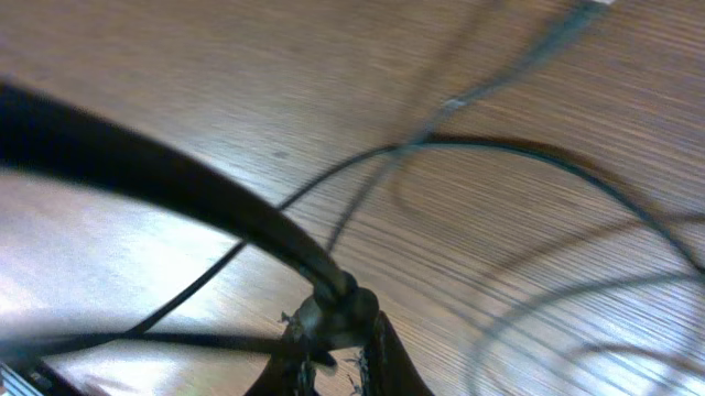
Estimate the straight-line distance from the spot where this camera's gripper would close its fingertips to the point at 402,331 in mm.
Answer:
109

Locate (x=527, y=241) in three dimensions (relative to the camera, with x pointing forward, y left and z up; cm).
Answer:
(15.3, -7.6, -1.9)

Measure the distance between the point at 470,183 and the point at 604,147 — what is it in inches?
1.95

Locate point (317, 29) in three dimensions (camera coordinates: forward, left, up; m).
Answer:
(0.160, 0.014, 0.076)

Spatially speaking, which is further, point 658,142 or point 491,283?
point 491,283

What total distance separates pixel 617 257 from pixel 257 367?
0.749 feet

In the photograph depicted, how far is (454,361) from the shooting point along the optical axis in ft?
0.609

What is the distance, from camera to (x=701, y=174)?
123 millimetres

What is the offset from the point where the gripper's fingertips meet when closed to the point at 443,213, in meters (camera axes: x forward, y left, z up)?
(0.069, -0.043, 0.027)

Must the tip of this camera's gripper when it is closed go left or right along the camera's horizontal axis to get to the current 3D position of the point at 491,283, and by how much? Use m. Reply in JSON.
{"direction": "right", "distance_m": 0.066}

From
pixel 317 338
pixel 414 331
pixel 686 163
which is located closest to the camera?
pixel 317 338

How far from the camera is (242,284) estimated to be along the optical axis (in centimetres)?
23.1

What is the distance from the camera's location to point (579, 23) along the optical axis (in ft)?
0.404

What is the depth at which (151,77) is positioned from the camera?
0.683 feet

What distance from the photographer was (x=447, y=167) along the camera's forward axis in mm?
157

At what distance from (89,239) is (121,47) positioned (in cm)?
16.3

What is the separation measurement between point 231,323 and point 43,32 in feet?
0.758

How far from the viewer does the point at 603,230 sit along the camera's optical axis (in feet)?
0.459

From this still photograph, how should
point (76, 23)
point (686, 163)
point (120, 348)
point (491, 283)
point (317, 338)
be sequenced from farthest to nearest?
point (120, 348), point (76, 23), point (491, 283), point (686, 163), point (317, 338)

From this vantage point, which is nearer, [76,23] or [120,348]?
[76,23]

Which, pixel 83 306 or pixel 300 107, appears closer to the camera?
pixel 300 107

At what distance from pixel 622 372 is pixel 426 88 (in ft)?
0.489

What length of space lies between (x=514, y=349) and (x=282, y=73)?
0.174 m

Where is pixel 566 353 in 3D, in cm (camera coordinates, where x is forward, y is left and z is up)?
(16.1, -9.9, -7.1)

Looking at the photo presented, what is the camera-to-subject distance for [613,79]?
0.408ft

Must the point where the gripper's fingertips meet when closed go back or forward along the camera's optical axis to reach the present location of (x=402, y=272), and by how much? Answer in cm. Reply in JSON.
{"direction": "forward", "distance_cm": 8.7}

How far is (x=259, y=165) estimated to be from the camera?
19.7cm
